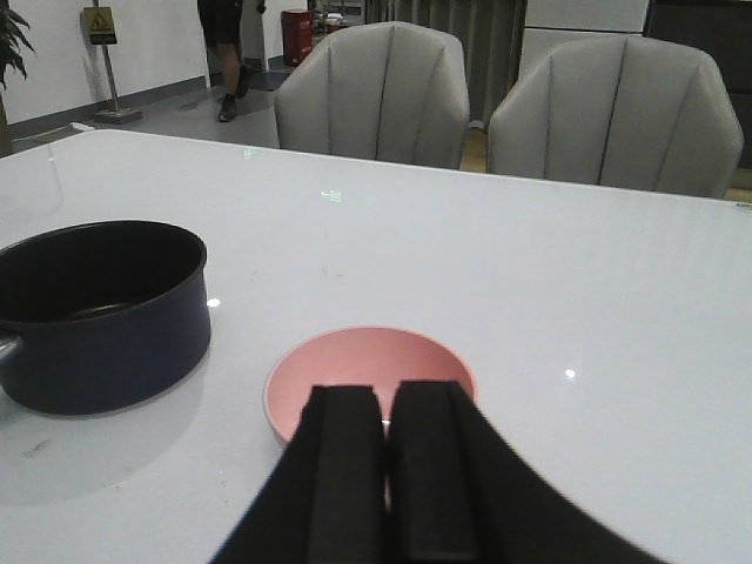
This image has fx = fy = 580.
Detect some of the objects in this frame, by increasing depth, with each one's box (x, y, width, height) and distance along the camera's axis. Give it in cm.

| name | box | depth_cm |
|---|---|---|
| black pot | [0, 221, 210, 194] | 38.8 |
| pink bowl | [263, 327, 213, 116] | 43.1 |
| gray chair | [488, 36, 255, 161] | 122.8 |
| gray chair | [275, 22, 194, 146] | 143.4 |

